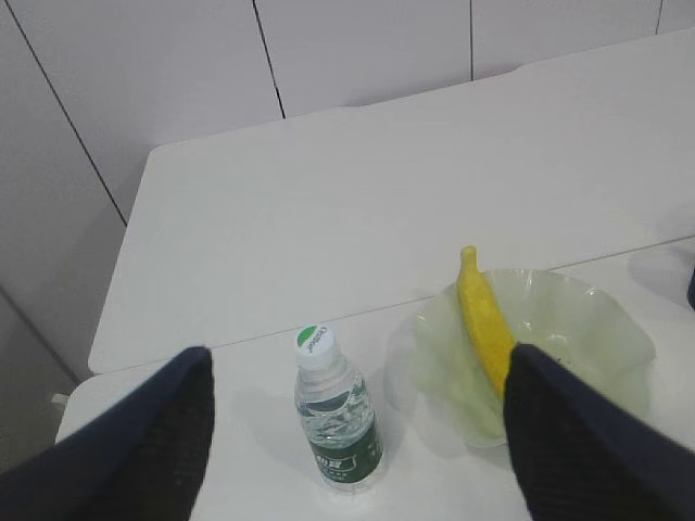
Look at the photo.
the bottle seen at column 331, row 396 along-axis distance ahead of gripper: 231 millimeters
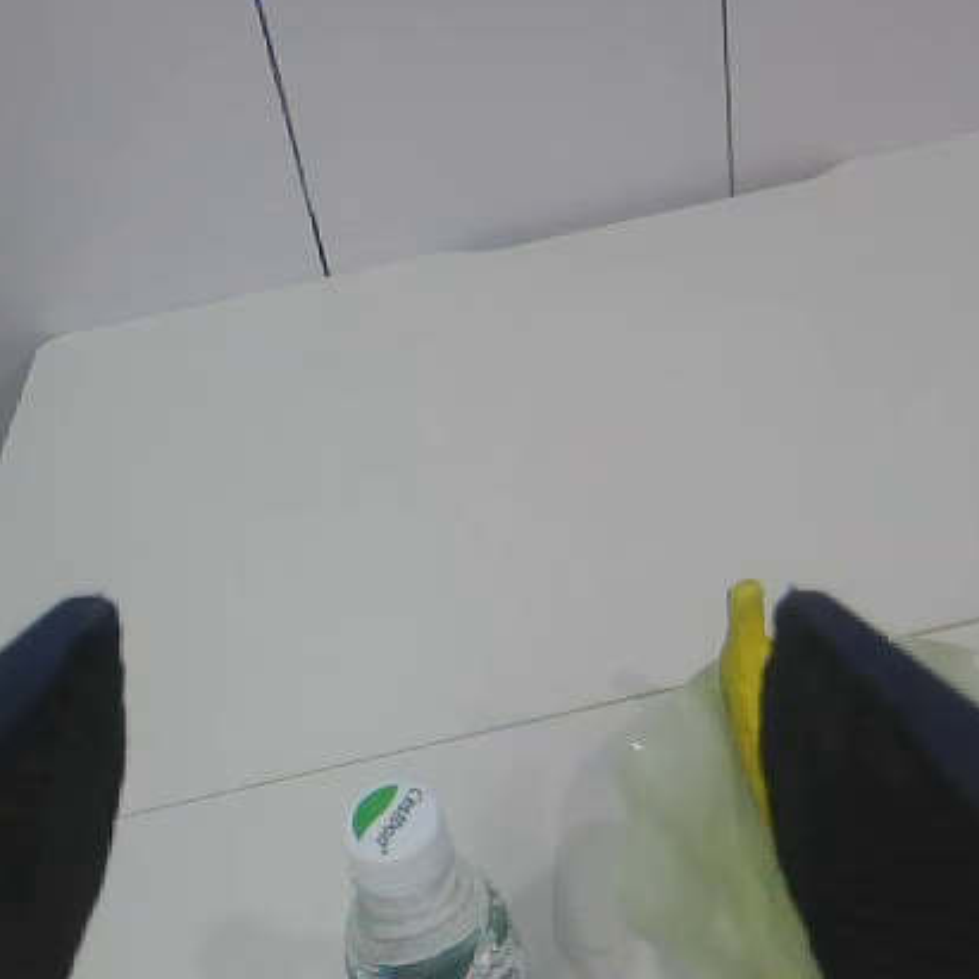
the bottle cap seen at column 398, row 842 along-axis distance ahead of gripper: 180 millimeters
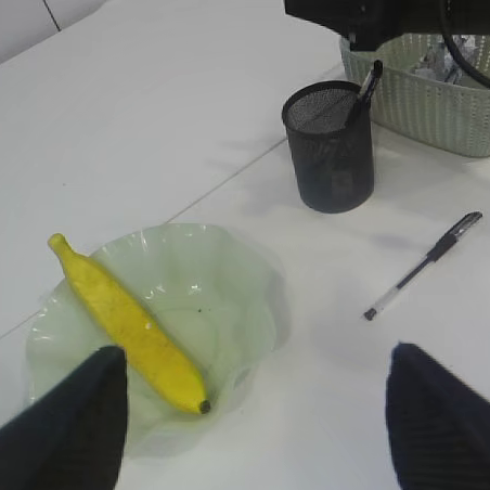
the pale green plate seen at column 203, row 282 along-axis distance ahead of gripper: 366 millimeters
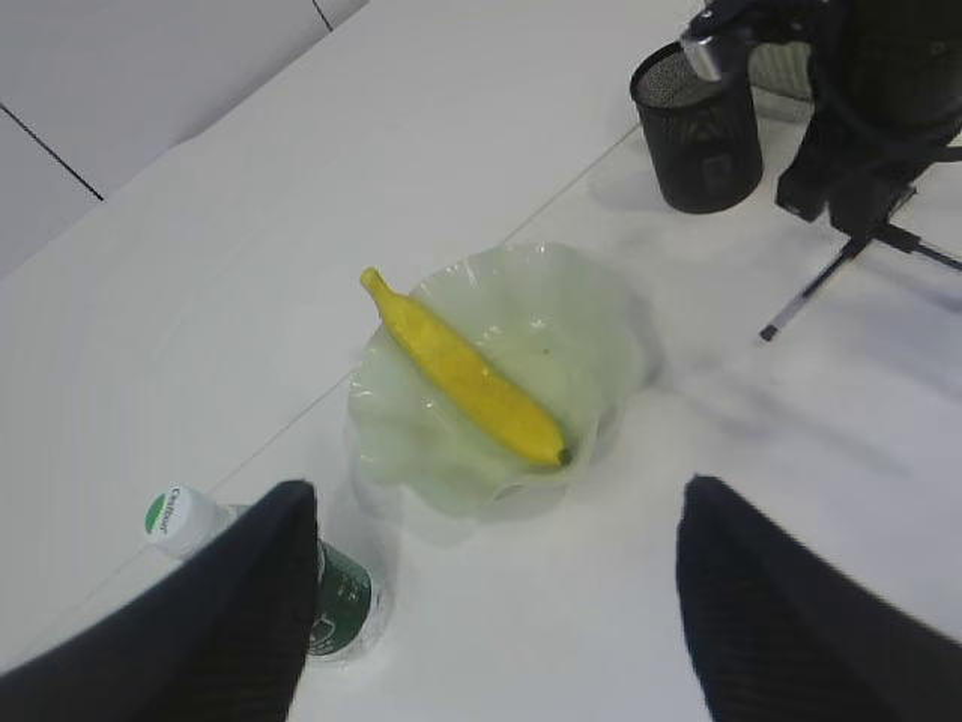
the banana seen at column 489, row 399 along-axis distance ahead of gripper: 367 millimeters
